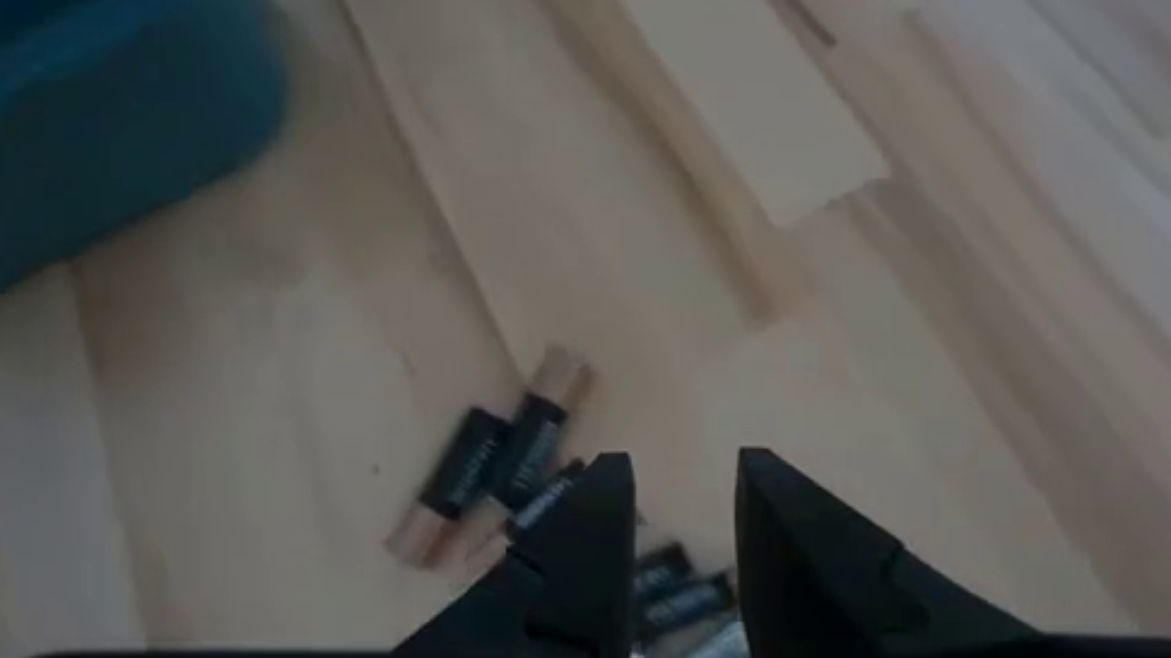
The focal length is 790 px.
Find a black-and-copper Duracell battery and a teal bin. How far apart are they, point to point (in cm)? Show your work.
Black-and-copper Duracell battery: pixel (463, 471), depth ≈ 22.5 cm
Teal bin: pixel (49, 66), depth ≈ 22.2 cm
Difference in the image plane ≈ 16.5 cm
Depth difference = 22.5 - 22.2 = 0.3 cm
Total distance = sqrt(difference in the image plane^2 + depth difference^2) = sqrt(16.5^2 + 0.3^2) = 16.5 cm
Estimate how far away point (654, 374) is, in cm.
23.8
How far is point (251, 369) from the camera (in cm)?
26.4
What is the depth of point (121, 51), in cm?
22.7
